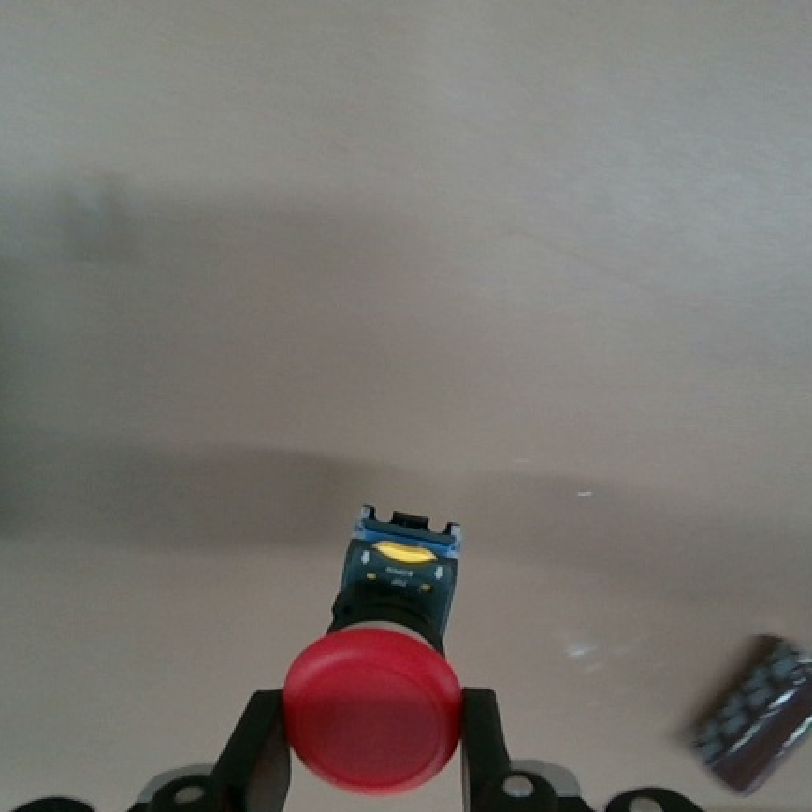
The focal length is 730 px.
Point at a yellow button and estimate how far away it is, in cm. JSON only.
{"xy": [399, 552], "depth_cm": 18.2}
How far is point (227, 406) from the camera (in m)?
0.269
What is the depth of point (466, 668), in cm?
30.6
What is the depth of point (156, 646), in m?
0.303
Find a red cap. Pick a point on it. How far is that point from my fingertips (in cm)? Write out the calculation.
Where the fingertips would meet: pixel (373, 731), depth ≈ 16.4 cm
Red cap: pixel (373, 700), depth ≈ 14.8 cm
Ahead = object depth - fingertip depth = 14.8 - 16.4 = -1.6 cm
Right of the fingertips ≈ 0.1 cm
Down from the fingertips ≈ -1.3 cm
Straight-line distance = √(ahead² + right² + down²) = √((-1.6)² + 0.1² + (-1.3)²) = 2.1 cm
